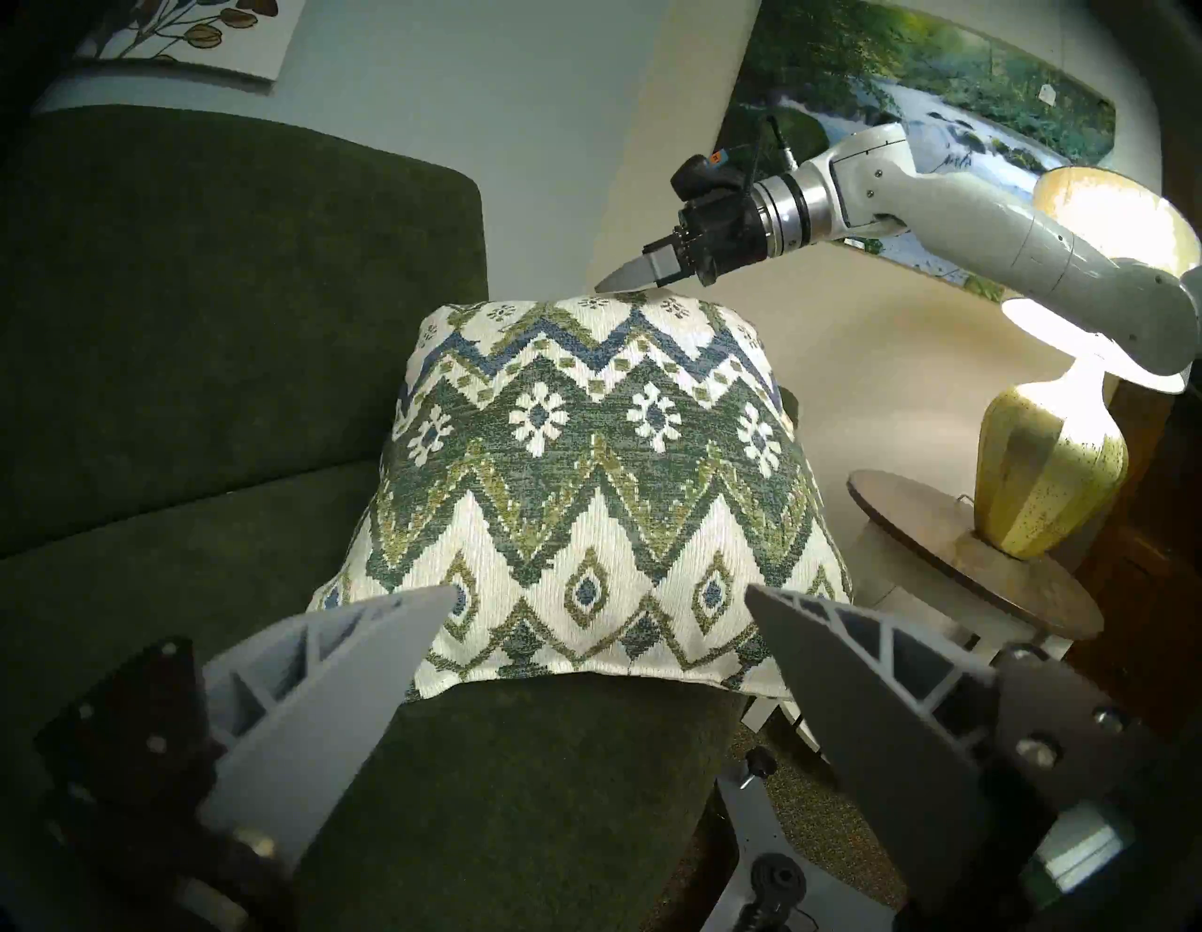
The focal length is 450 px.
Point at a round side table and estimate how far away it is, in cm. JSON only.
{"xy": [975, 566], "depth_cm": 70.3}
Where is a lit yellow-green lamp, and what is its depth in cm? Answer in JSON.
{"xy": [1047, 482], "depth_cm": 70.3}
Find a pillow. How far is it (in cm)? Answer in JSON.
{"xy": [584, 487], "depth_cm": 29.7}
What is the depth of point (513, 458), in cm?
30.2
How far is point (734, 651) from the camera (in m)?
0.31
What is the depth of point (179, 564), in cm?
34.5
